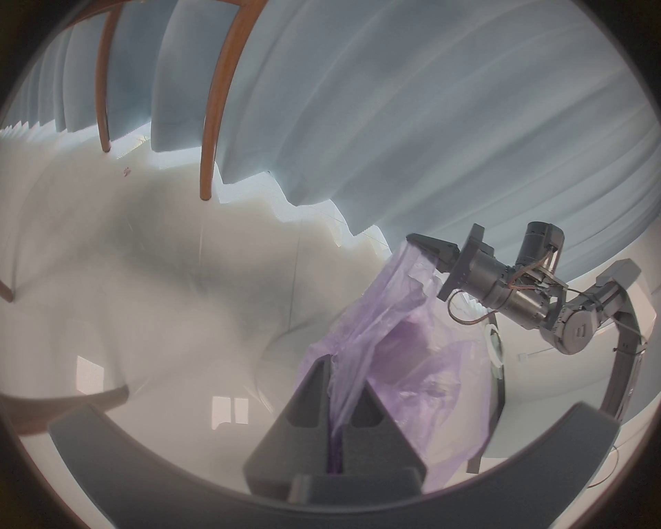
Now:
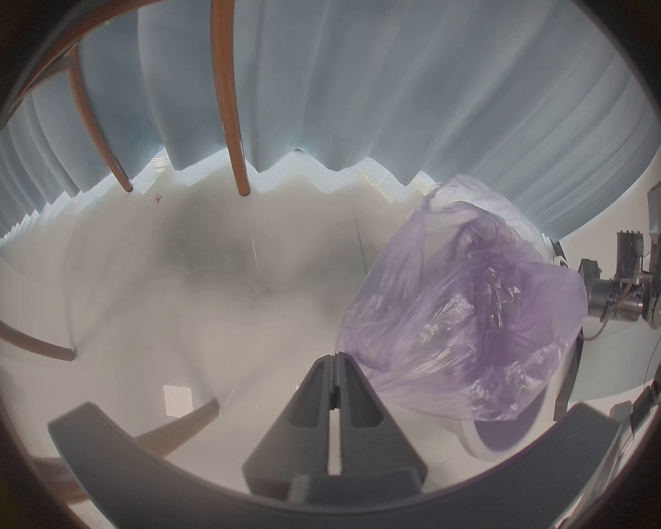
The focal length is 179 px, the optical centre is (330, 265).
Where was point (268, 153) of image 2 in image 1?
[237, 169]
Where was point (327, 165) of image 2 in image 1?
[288, 197]
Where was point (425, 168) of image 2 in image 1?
[378, 224]
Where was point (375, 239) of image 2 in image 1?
[309, 277]
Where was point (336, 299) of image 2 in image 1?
[257, 323]
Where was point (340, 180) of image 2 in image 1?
[296, 214]
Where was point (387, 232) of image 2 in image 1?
[323, 273]
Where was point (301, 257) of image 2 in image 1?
[236, 275]
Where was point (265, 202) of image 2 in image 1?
[221, 212]
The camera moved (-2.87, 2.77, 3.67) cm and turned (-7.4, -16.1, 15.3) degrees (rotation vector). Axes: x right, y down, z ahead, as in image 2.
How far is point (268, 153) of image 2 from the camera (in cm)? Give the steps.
Same point in image 1: (237, 169)
Lens distortion: too large to triangulate
Estimated depth: about 33.2 cm
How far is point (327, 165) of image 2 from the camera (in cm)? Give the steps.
Same point in image 1: (288, 197)
Lens distortion: too large to triangulate
Estimated depth: about 39.7 cm
